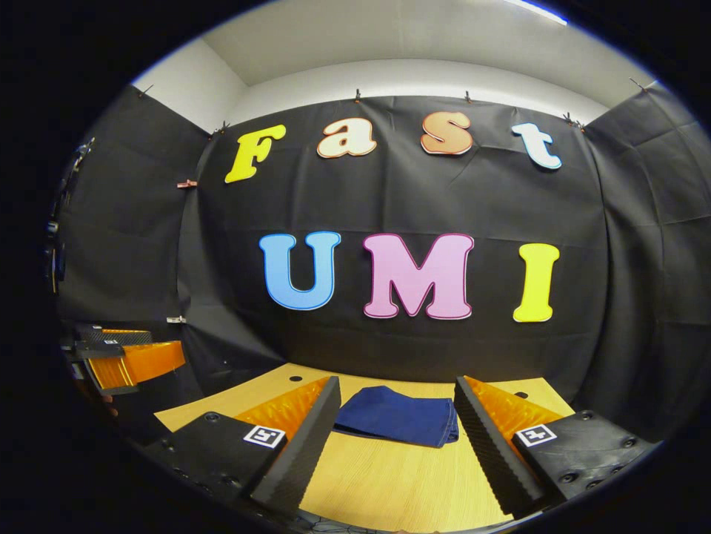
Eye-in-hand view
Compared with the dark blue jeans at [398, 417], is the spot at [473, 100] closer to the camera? no
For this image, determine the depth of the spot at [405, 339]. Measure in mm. approx. 793mm
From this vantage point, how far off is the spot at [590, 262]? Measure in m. approx. 0.563m
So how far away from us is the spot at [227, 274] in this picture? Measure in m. approx. 1.018m
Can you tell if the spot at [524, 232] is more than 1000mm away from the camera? no
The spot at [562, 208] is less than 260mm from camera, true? no
